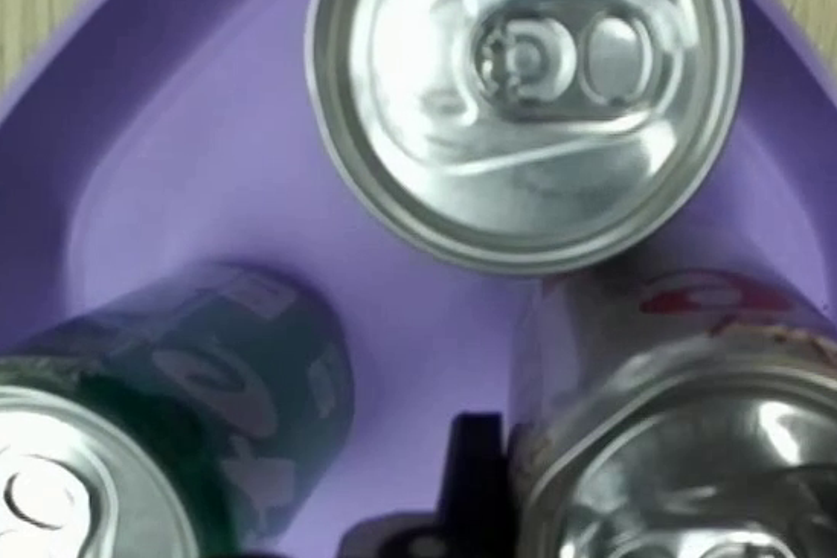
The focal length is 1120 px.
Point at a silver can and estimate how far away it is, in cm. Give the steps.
Position in the image: (525, 44)
Edge pixels: (308, 51), (741, 51)
Size in the image = 741 - 308 = 433 px
True size ≈ 5.5 cm
Depth = focal length · true size / size in the image = 1120 · 5.5 / 433 = 14.2 cm
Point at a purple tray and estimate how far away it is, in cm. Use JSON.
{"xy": [147, 166], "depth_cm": 25.4}
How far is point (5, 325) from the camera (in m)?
0.250
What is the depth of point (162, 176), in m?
0.254
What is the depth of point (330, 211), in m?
0.255
